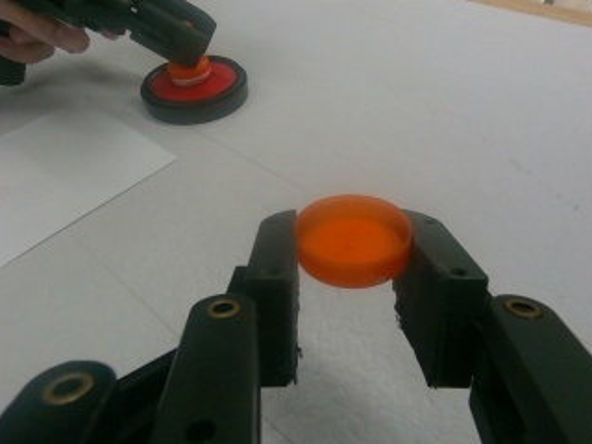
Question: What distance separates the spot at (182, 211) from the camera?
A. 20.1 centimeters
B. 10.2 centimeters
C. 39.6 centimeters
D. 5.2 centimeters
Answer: A

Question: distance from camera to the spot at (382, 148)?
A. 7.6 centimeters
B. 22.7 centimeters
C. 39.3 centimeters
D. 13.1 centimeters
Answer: B

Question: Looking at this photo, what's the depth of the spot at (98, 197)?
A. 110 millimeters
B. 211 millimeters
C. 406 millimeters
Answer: B

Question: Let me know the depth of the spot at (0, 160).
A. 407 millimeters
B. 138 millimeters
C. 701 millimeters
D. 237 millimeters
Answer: D

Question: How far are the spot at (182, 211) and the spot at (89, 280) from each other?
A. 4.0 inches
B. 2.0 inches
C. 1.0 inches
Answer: B

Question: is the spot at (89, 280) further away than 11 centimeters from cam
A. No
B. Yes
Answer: B

